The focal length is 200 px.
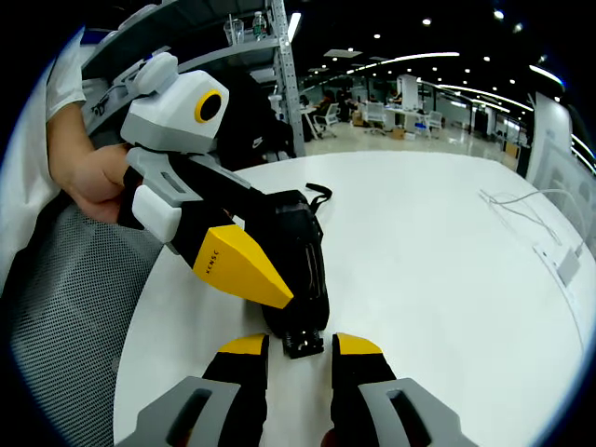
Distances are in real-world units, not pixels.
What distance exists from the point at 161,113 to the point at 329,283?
0.189 meters

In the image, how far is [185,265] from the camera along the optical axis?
0.729 ft

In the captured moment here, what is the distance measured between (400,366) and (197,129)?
0.731 feet

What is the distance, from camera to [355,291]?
166mm

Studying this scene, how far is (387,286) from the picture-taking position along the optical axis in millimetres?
164

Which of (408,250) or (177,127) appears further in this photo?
(408,250)

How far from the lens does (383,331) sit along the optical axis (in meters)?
0.130

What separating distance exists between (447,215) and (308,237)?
0.778 feet

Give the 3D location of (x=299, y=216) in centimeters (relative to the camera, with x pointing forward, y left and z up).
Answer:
(13.2, 0.1, 1.4)

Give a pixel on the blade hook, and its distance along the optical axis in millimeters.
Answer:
[304, 344], 121 millimeters

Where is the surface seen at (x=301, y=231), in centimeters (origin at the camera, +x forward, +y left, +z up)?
(12.6, 0.0, 0.3)

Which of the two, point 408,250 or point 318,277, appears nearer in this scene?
point 318,277

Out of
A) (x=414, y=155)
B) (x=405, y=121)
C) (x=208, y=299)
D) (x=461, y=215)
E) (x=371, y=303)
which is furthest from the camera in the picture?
(x=405, y=121)

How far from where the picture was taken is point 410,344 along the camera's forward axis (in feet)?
0.384

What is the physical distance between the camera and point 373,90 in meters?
4.082

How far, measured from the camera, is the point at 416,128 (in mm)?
3189

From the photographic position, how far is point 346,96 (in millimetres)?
4222

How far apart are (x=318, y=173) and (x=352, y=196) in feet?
0.417
